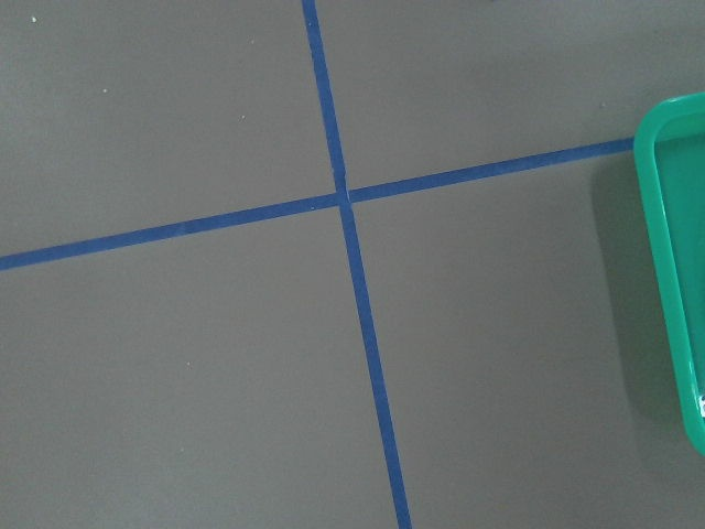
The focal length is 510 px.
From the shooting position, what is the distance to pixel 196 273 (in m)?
0.387

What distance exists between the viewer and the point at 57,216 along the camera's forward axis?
0.385m

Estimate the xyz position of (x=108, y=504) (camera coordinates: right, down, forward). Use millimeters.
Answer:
(-185, 180, 386)

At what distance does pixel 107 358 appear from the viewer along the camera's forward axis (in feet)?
1.266

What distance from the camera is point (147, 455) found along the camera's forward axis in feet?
1.269

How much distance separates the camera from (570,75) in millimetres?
392

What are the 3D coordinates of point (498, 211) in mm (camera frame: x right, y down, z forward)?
(112, -43, 391)

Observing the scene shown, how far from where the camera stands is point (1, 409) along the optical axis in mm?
385

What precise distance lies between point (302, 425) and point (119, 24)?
1.095 ft

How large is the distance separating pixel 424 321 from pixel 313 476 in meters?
0.145

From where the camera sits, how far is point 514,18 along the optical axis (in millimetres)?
391

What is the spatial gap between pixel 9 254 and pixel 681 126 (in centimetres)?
51.0

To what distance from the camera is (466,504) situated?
39.2cm

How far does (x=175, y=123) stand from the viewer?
0.387 meters

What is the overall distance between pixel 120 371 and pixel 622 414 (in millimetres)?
385

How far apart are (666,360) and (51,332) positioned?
471 mm

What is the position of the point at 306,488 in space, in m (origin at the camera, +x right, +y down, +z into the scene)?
(-0.035, 0.169, 0.389)

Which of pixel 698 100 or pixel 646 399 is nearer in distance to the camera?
pixel 698 100

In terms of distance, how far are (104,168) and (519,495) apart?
40.3cm

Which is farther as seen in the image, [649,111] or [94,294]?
[94,294]

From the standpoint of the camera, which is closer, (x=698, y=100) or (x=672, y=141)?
(x=698, y=100)
